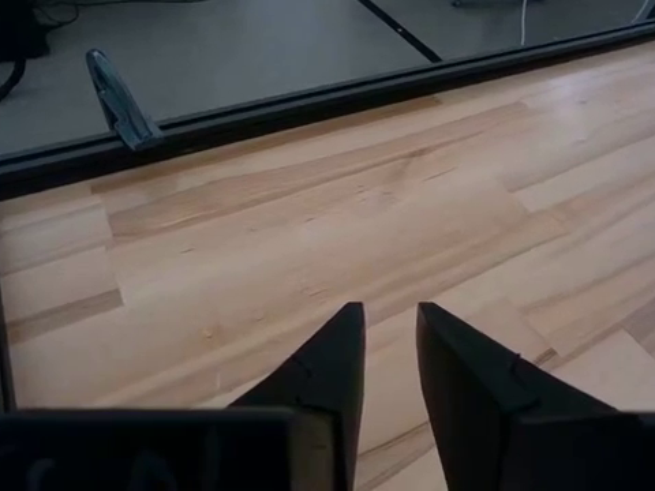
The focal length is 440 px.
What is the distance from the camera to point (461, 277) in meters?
0.273

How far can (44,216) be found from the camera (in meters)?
0.284

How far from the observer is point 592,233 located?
0.306 metres

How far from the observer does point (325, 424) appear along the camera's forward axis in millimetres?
53

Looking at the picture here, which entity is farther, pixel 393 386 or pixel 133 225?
pixel 133 225

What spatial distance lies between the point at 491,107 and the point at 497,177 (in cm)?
10.3

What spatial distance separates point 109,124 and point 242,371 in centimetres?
20.3

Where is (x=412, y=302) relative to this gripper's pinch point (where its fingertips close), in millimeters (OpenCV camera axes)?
(34, 13, 151)

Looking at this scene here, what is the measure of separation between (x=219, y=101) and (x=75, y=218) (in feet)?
5.968

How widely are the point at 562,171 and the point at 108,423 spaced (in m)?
0.386

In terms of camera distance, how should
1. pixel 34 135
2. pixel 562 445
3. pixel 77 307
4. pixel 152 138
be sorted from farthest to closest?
pixel 34 135 > pixel 152 138 > pixel 77 307 > pixel 562 445

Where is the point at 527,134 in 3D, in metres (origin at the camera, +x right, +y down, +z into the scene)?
(0.177, -0.098, 0.380)

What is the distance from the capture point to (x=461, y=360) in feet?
0.234

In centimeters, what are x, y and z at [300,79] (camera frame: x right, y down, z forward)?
(-12.4, -79.5, 213.5)

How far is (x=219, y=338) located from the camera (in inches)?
9.34

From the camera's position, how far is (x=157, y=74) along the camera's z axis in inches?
80.96

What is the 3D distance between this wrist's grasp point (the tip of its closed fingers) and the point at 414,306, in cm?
15.4

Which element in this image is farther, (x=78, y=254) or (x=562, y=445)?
(x=78, y=254)

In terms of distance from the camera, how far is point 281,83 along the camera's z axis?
82.83 inches

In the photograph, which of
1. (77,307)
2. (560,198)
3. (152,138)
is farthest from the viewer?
(560,198)

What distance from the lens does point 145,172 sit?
0.315 metres

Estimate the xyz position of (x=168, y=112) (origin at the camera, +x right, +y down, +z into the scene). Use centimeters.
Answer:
(-65.9, -55.5, 188.3)

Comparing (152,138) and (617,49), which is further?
(617,49)

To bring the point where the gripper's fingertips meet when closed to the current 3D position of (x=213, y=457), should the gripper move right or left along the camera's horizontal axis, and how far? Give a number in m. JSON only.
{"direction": "left", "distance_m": 0.026}

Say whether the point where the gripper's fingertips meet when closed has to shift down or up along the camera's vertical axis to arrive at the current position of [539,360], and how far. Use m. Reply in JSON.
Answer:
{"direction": "down", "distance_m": 0.044}

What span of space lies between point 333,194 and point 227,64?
2088mm

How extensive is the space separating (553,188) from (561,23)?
10.168ft
